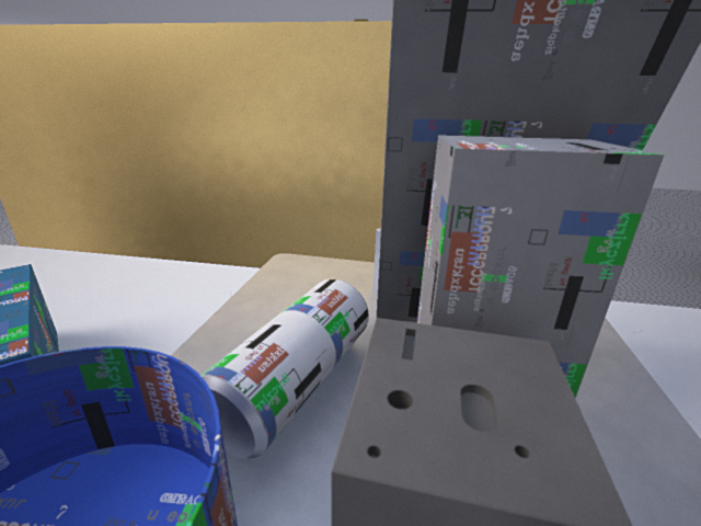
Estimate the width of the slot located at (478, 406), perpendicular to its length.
13mm.

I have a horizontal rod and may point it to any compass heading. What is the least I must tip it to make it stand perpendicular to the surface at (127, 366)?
0 deg.

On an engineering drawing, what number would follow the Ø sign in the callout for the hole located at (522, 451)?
5mm.

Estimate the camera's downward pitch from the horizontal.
24 deg.

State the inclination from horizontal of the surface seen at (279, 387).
55 deg.

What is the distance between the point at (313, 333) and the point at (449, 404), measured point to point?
110mm.

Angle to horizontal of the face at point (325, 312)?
28 deg.

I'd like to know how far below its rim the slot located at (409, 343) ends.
4mm.

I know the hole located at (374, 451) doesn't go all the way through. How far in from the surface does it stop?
5mm.

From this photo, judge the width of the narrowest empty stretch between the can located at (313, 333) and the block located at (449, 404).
34mm.

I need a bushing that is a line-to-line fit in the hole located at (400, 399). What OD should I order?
10mm.

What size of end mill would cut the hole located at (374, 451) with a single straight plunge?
5mm.

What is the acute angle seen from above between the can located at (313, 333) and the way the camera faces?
26 deg.

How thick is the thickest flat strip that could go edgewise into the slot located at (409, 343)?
5mm.

